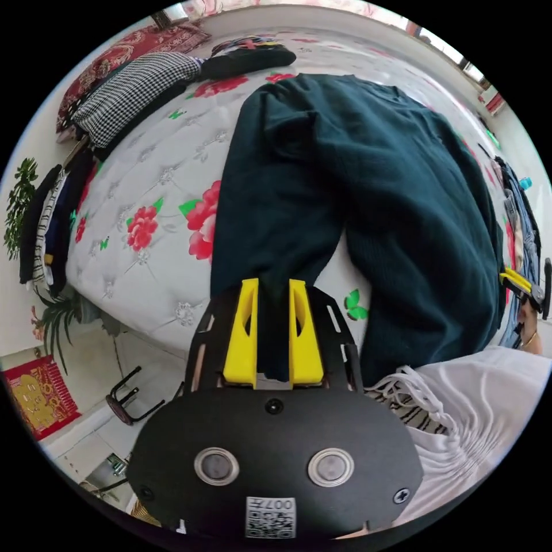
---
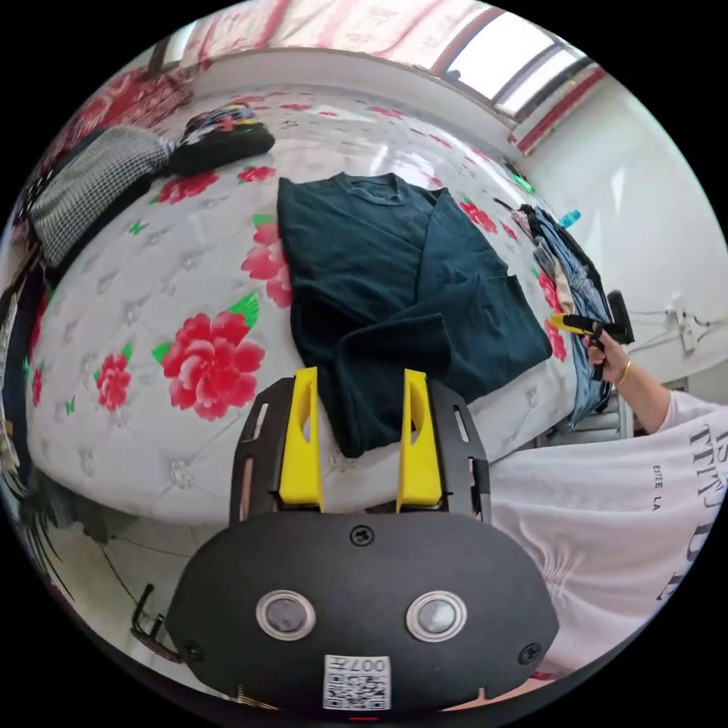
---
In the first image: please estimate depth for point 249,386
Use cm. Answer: 6 cm
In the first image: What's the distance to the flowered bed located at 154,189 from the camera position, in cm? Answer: 19 cm
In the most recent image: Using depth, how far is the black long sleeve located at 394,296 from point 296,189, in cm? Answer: 24 cm
